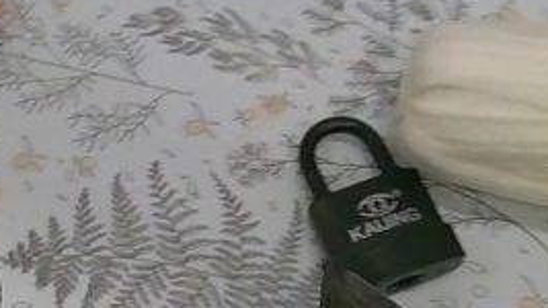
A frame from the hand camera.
Relative to the black padlock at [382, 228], is steering to the left a move away from or toward it?
1: toward
2: away from
=> 2: away from
With pixel columns counted from the left edge, is the centre column minus the black padlock's column negative or positive?
1: positive
2: negative
=> 2: negative
